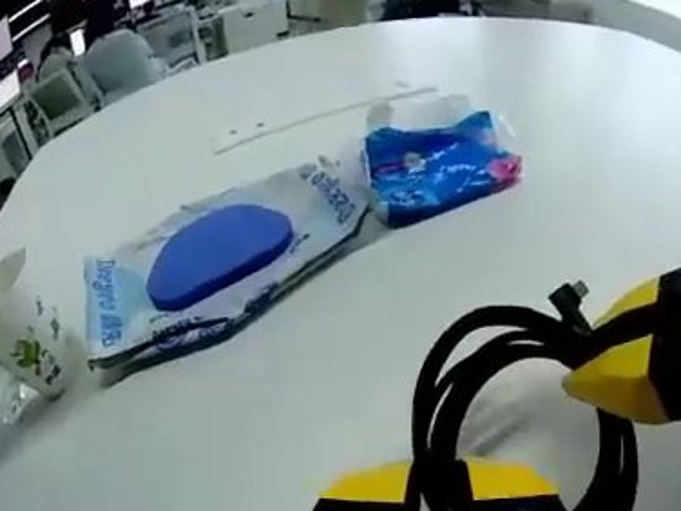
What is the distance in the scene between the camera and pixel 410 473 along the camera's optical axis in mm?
89

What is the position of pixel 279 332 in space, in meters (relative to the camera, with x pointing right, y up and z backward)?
(-0.036, -0.043, -0.216)

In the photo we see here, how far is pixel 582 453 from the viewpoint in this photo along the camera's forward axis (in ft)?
0.440

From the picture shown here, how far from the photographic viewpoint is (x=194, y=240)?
0.268 metres

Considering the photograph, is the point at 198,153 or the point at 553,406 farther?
the point at 198,153

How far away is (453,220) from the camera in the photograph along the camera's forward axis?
0.266 m

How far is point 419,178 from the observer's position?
28.6 cm

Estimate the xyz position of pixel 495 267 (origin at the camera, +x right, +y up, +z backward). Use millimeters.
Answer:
(97, -6, -228)

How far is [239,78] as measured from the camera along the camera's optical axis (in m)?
0.636

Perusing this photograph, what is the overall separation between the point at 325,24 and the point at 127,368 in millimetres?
4100

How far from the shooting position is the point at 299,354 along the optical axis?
0.203 m

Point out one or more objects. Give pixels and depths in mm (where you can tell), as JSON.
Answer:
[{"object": "crumpled blue printed pouch", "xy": [441, 162], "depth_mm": 296}, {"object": "coiled black cable", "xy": [524, 395]}, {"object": "round white table", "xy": [569, 107], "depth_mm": 415}]

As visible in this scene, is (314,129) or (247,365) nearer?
(247,365)

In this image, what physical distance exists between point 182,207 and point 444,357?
0.255 metres

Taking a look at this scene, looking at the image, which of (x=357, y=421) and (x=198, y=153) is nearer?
(x=357, y=421)

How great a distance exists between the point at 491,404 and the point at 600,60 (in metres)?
0.866

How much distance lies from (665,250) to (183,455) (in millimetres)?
353

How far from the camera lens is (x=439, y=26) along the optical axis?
0.856 meters
